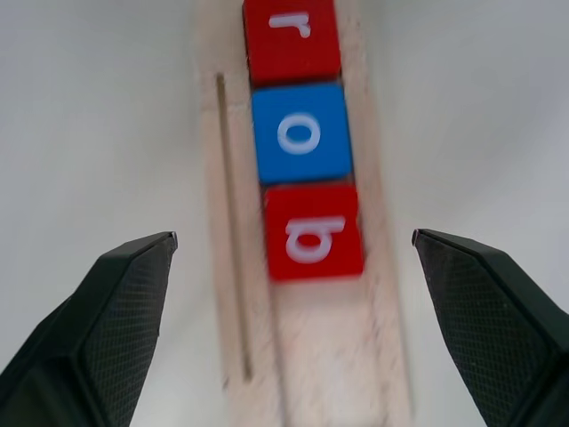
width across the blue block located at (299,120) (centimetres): 3.2
